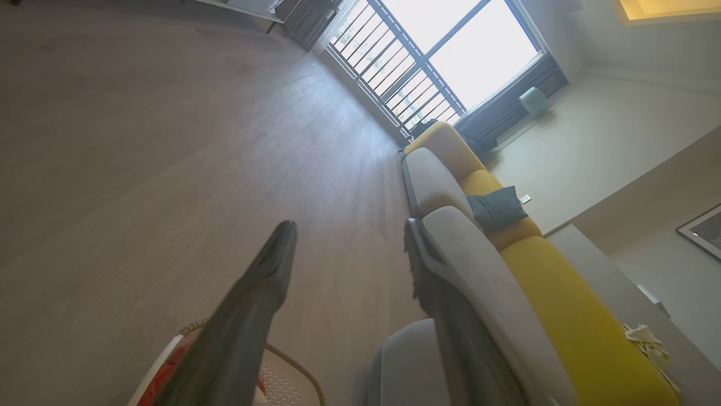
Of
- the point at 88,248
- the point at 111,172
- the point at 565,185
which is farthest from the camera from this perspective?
the point at 565,185

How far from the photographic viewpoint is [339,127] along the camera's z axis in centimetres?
215.0

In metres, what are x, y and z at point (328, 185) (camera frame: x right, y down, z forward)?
(-0.150, -0.048, 1.397)

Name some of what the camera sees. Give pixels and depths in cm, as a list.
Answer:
- dark cushion [498, 208]: 205.9 cm

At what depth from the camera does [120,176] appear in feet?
2.086

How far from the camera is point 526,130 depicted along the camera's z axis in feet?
10.542

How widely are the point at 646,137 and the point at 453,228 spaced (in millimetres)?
1826

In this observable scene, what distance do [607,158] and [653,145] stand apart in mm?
297

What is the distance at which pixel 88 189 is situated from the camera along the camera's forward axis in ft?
1.848

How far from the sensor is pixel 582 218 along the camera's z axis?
2.067 meters

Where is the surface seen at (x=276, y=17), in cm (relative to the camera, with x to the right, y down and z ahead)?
(-61.7, -134.4, 207.0)

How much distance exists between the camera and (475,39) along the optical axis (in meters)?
3.203

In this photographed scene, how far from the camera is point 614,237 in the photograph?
78.47 inches

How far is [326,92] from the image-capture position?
8.212ft

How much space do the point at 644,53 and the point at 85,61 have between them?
12.159 ft

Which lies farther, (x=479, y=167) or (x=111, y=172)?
(x=479, y=167)

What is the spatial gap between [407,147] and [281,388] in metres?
2.753

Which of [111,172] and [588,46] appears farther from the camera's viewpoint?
[588,46]
